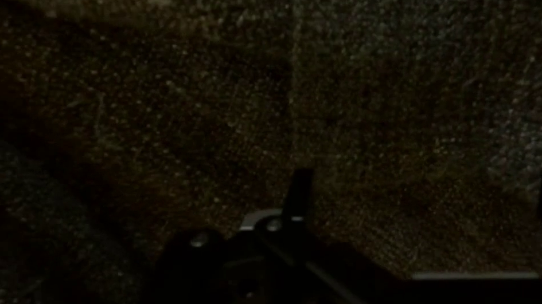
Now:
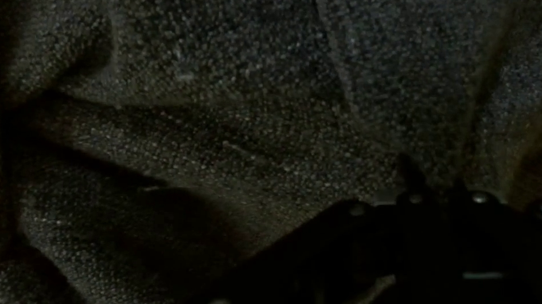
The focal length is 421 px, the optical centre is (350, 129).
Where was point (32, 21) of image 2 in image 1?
out of view
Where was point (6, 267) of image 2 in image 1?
out of view
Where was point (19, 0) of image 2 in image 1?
out of view
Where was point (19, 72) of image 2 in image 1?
out of view
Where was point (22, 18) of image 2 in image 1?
out of view
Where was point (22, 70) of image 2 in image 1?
out of view
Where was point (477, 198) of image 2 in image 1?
on the gripper
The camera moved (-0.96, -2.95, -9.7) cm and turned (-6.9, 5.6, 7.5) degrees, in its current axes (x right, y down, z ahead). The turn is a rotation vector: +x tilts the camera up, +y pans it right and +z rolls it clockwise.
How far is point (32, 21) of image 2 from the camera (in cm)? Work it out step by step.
In image 1: out of view, so can't triangulate
Estimated depth ≈ 19.2 cm
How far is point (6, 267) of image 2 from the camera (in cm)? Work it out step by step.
In image 1: out of view, so can't triangulate
Estimated depth ≈ 21.3 cm
